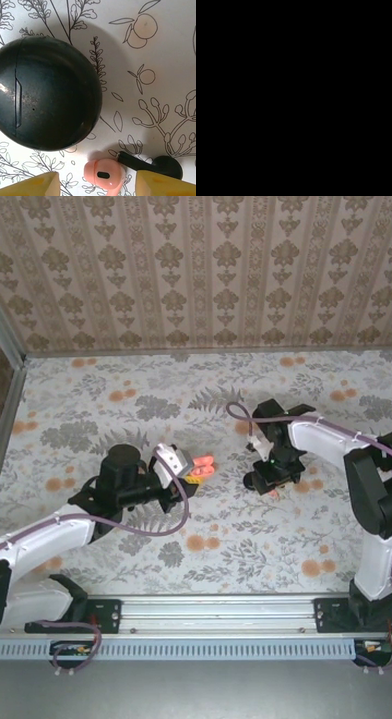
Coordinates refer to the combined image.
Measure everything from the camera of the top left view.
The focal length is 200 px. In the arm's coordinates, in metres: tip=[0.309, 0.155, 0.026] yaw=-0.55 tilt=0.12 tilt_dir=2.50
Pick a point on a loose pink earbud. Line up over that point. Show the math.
Loose pink earbud: pixel (103, 176)
Going straight down, the gripper lands at: (98, 171)
Gap right in the image: about 0.002 m
Gap up in the image: about -0.002 m
Image right, in the arm's axes = (cos(yaw), sin(yaw)) = (cos(-0.55), sin(-0.55)) = (0.853, -0.523)
Image up, in the arm's axes = (-sin(yaw), cos(yaw)) = (0.523, 0.853)
Move = gap right * image right + gap up * image up = 0.002 * (0.853, -0.523) + (-0.002) * (0.523, 0.853) = (0.001, -0.003) m
Goal = tip + move = (0.309, 0.155) + (0.001, -0.003) = (0.310, 0.152) m
Length of the move = sqrt(0.001^2 + (-0.003)^2) = 0.003 m
Lined up already (within 0.02 m)? 0.003 < 0.02, so yes
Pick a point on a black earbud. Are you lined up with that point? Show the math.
Black earbud: pixel (154, 164)
Going straight down, the gripper lands at: (98, 171)
Gap right in the image: about 0.027 m
Gap up in the image: about 0.001 m
Image right, in the arm's axes = (cos(yaw), sin(yaw)) = (cos(-0.55), sin(-0.55)) = (0.853, -0.523)
Image up, in the arm's axes = (-sin(yaw), cos(yaw)) = (0.523, 0.853)
Move = gap right * image right + gap up * image up = 0.027 * (0.853, -0.523) + 0.001 * (0.523, 0.853) = (0.024, -0.013) m
Goal = tip + move = (0.309, 0.155) + (0.024, -0.013) = (0.333, 0.142) m
Length of the move = sqrt(0.024^2 + (-0.013)^2) = 0.027 m
Lined up (within 0.02 m)? 0.027 >= 0.02, so no
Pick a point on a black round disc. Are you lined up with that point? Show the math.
Black round disc: pixel (41, 93)
Going straight down, the gripper lands at: (98, 171)
Gap right in the image: about -0.020 m
Gap up in the image: about 0.046 m
Image right, in the arm's axes = (cos(yaw), sin(yaw)) = (cos(-0.55), sin(-0.55)) = (0.853, -0.523)
Image up, in the arm's axes = (-sin(yaw), cos(yaw)) = (0.523, 0.853)
Move = gap right * image right + gap up * image up = -0.020 * (0.853, -0.523) + 0.046 * (0.523, 0.853) = (0.007, 0.050) m
Goal = tip + move = (0.309, 0.155) + (0.007, 0.050) = (0.316, 0.205) m
Length of the move = sqrt(0.007^2 + 0.050^2) = 0.050 m
Lined up (within 0.02 m)? 0.050 >= 0.02, so no
